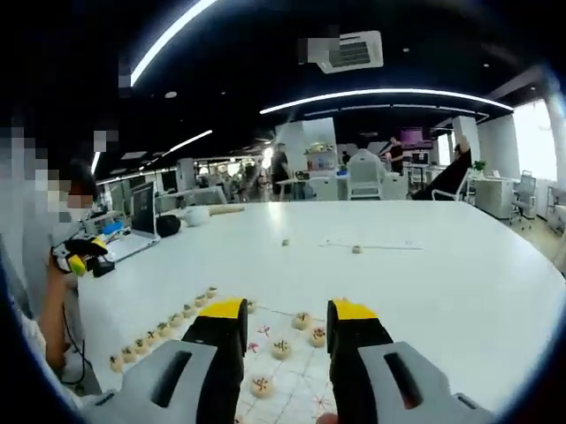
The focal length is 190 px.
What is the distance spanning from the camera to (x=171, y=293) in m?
0.32

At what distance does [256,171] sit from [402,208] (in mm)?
4704

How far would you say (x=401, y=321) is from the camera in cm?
19.7

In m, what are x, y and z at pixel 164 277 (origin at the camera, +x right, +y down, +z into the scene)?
(-0.311, 0.163, 0.383)

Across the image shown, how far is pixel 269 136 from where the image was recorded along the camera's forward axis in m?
5.15

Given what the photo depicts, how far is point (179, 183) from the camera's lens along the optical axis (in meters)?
5.08

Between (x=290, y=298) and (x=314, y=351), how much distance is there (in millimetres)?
122

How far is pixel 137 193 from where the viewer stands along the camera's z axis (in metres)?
0.71

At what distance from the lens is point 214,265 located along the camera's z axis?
1.469 ft

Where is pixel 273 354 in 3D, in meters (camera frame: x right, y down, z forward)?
(-0.016, 0.176, 0.185)

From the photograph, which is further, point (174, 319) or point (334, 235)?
point (334, 235)

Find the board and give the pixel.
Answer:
(300,389)

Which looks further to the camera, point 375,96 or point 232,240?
point 375,96

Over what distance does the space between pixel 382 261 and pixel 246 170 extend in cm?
511.0

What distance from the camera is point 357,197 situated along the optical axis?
254.6 centimetres

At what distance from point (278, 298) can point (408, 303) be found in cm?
22.1

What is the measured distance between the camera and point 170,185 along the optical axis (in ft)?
16.59

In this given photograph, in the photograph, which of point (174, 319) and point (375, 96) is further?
point (375, 96)
